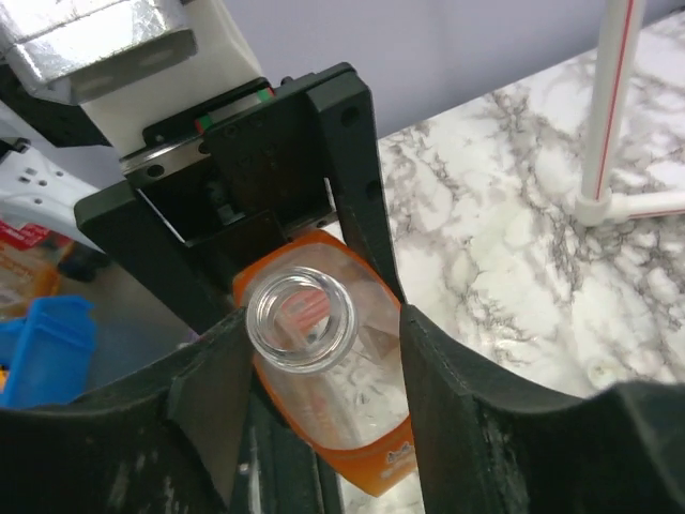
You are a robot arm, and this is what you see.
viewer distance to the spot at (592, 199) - 433 millimetres
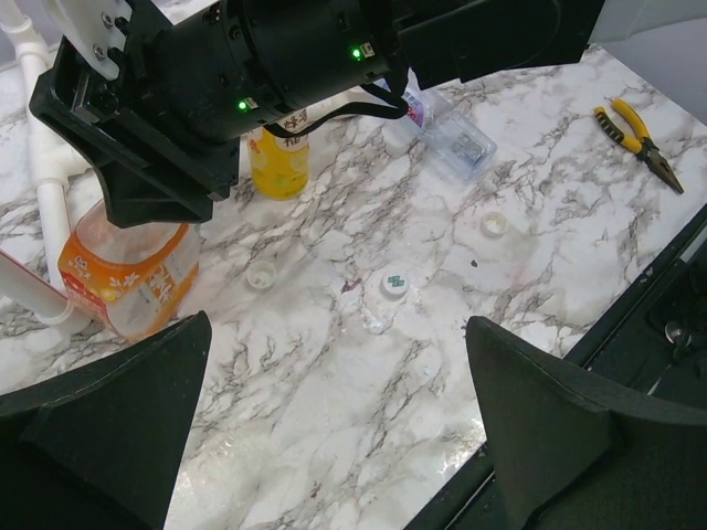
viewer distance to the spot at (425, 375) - 443 millimetres
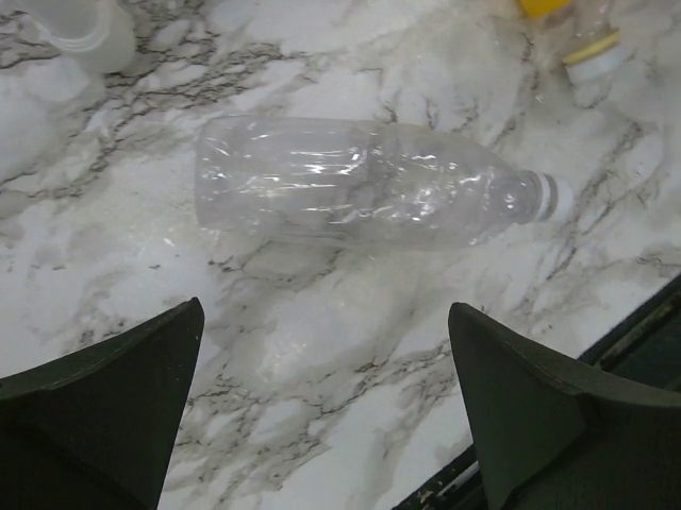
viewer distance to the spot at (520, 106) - 274 millimetres
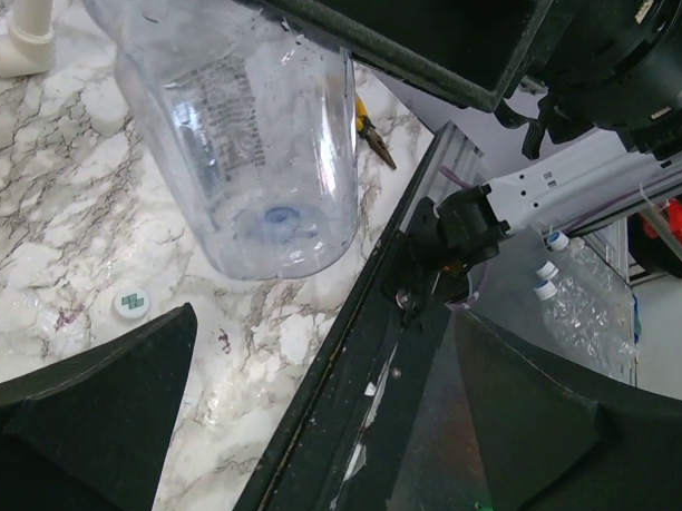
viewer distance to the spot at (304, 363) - 463 millimetres
